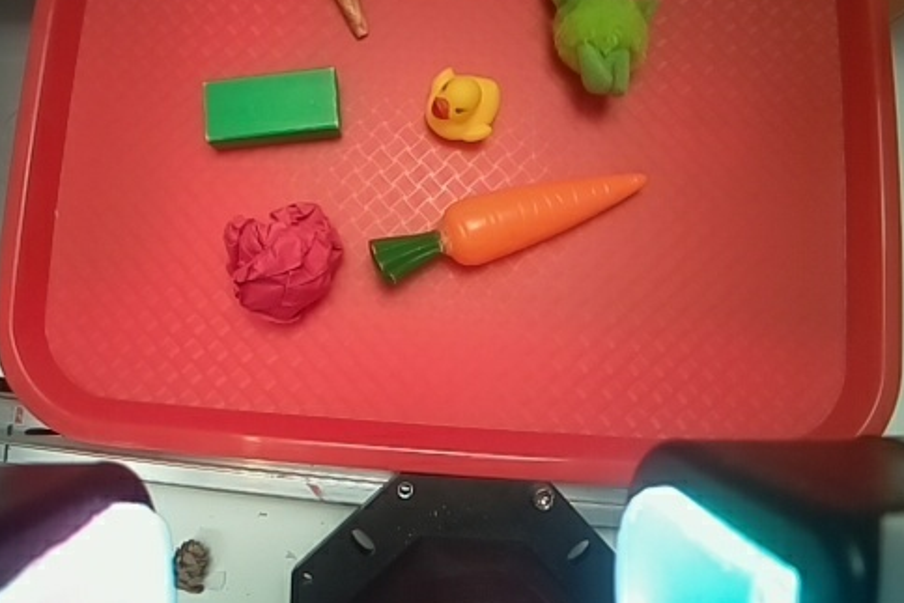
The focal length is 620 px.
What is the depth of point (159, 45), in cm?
30.1
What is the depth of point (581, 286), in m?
0.278
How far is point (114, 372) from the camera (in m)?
0.286
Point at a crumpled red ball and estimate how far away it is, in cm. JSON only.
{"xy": [281, 260], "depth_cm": 24.3}
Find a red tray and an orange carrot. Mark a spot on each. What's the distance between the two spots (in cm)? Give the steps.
Red tray: at (66, 366), depth ≈ 28.7 cm
Orange carrot: at (518, 223), depth ≈ 26.4 cm
Difference in the image plane ≈ 21.8 cm
Depth difference = 28.7 - 26.4 = 2.3 cm
Distance = sqrt(difference in the image plane^2 + depth difference^2) = sqrt(21.8^2 + 2.3^2) = 21.9 cm
